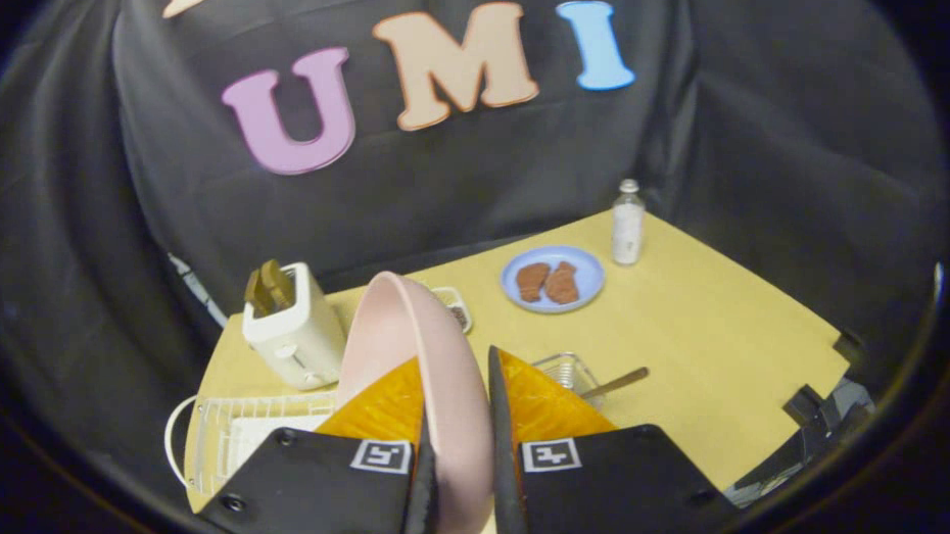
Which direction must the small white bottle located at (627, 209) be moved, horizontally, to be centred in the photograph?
left
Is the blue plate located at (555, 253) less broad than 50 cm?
Yes
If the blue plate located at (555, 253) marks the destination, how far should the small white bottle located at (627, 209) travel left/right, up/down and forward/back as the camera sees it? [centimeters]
11.8 to the left / 10.7 down / 12.5 forward
